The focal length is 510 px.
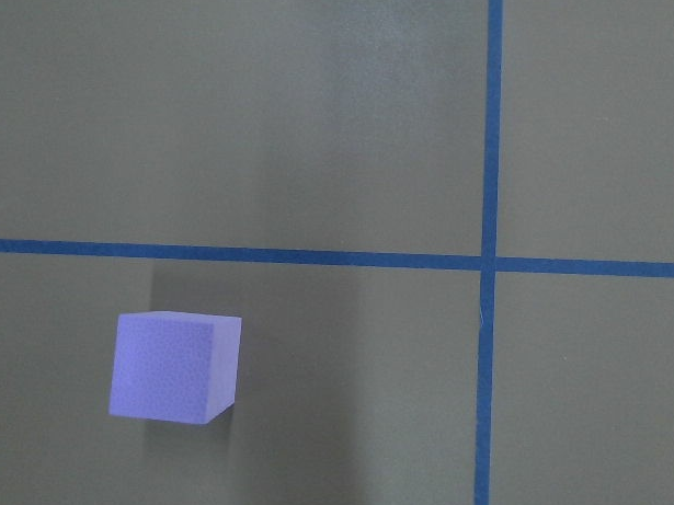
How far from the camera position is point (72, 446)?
36.7 centimetres

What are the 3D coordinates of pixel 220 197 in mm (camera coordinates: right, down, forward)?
(-85, -40, 369)

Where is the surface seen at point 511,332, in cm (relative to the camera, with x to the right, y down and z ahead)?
(12.1, 5.6, 35.0)

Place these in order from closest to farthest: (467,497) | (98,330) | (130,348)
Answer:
(130,348)
(467,497)
(98,330)

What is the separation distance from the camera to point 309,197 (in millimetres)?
365

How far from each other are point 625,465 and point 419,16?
0.344m

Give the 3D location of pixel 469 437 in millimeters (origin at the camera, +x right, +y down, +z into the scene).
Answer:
(91, 128, 348)

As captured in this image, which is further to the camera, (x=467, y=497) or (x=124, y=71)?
(x=124, y=71)

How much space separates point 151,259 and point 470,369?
242 millimetres

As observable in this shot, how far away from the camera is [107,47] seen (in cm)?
38.2

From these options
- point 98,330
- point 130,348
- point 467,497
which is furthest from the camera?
point 98,330

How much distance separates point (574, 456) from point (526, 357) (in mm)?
73

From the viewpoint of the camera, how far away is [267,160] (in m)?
0.368

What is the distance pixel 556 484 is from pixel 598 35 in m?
0.314

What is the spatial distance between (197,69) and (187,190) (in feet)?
0.296

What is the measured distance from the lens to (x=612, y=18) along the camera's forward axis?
0.356 metres

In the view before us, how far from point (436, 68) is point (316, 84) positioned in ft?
0.287

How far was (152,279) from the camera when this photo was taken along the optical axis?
1.213 ft

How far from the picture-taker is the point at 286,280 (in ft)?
1.190

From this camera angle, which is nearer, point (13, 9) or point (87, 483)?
point (87, 483)

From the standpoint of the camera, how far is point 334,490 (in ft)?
1.156

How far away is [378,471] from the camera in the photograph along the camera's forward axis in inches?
13.82
